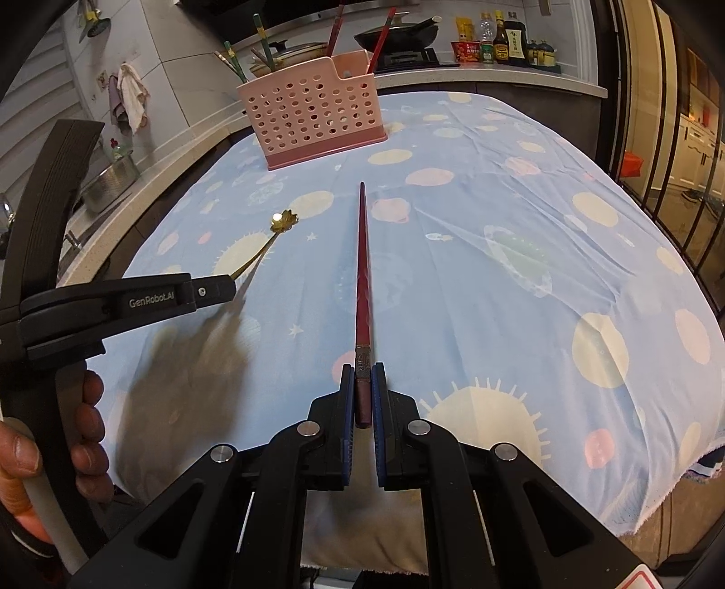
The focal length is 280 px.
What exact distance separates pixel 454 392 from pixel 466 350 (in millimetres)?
24

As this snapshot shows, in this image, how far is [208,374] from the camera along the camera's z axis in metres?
0.162

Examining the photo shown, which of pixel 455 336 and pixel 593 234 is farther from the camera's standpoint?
pixel 593 234

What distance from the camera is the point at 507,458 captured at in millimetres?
59

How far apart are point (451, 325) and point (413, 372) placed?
0.112ft

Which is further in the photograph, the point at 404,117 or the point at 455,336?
the point at 404,117

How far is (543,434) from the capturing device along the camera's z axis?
99 mm

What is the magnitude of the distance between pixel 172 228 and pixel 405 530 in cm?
44.9

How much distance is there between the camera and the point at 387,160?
0.981ft

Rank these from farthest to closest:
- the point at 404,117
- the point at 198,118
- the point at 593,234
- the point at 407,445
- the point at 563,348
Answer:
the point at 198,118 → the point at 404,117 → the point at 593,234 → the point at 563,348 → the point at 407,445

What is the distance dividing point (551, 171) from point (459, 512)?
32.5 centimetres

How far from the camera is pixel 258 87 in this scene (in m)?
0.270

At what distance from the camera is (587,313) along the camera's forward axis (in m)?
0.129

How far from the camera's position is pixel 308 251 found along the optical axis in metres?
0.217

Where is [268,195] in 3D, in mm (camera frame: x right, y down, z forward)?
(-117, -134, 310)

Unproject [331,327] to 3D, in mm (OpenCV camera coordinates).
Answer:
(-19, 14, 165)

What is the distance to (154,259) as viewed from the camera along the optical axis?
0.297 metres
